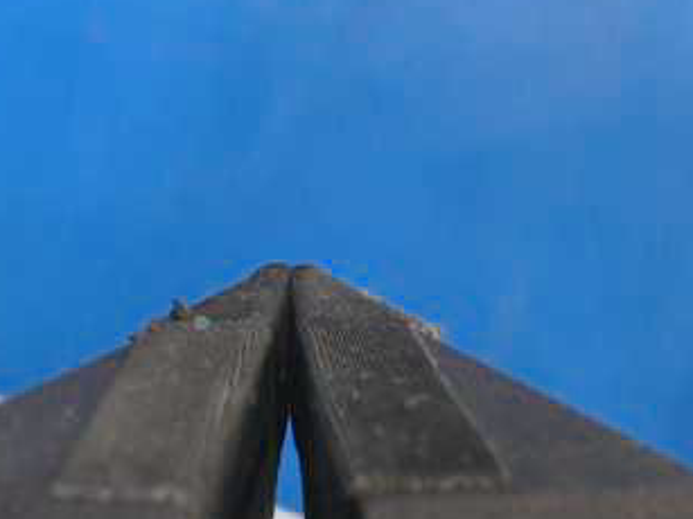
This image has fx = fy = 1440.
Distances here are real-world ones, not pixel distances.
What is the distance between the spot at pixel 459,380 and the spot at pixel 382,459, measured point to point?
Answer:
Straight line: 2.1 centimeters.
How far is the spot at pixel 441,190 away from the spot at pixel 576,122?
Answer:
They're about 3.2 centimeters apart.
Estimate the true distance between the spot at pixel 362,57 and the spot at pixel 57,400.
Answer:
About 19.7 centimeters, straight-line.
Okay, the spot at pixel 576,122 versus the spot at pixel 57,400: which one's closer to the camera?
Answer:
The spot at pixel 57,400 sits closer.
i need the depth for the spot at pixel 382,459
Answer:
The camera is 7.9 centimeters from the spot at pixel 382,459.
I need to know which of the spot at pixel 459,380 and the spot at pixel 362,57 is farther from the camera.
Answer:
That's the spot at pixel 362,57.
